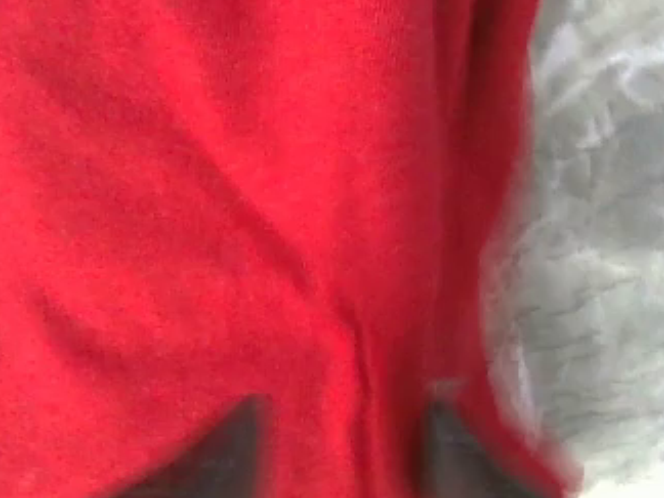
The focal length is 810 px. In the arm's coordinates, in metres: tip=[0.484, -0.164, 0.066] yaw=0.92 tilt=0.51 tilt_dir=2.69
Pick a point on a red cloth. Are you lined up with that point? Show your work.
Red cloth: pixel (105, 134)
Going straight down, the gripper lands at: (359, 359)
Gap right in the image ≈ -0.054 m
Gap up in the image ≈ 0.046 m
Image right, in the arm's axes = (cos(yaw), sin(yaw)) = (cos(0.92), sin(0.92)) = (0.606, 0.796)
Image up, in the arm's axes = (-sin(yaw), cos(yaw)) = (-0.796, 0.606)
Move = gap right × image right + gap up × image up = -0.054 × (0.606, 0.796) + 0.046 × (-0.796, 0.606) = (-0.069, -0.015) m
Target = tip + move = (0.484, -0.164) + (-0.069, -0.015) = (0.415, -0.179) m
Length of the move = √((-0.069)² + (-0.015)²) = 0.071 m
Lined up (within 0.02 m)? 0.071 ≥ 0.02, so no
